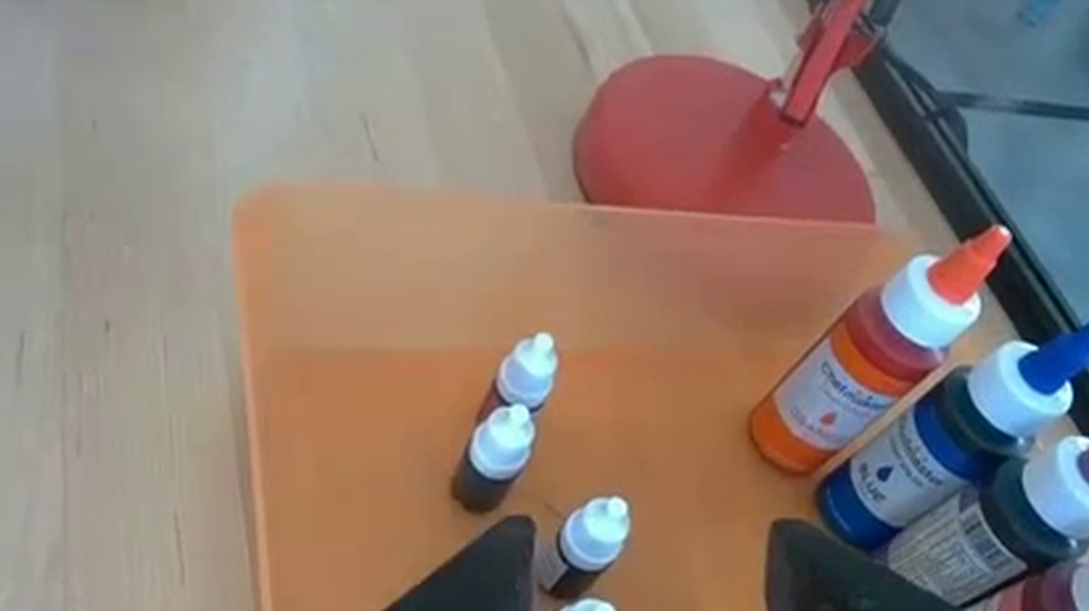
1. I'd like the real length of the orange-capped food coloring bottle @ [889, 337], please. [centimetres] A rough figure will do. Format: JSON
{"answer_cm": 12}
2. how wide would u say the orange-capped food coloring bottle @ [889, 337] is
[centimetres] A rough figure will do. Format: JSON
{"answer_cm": 4}
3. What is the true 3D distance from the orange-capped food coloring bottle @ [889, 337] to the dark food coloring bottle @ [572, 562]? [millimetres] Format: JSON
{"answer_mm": 133}
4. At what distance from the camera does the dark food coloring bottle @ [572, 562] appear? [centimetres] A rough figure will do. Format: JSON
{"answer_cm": 26}
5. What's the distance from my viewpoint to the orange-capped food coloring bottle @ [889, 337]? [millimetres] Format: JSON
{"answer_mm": 290}
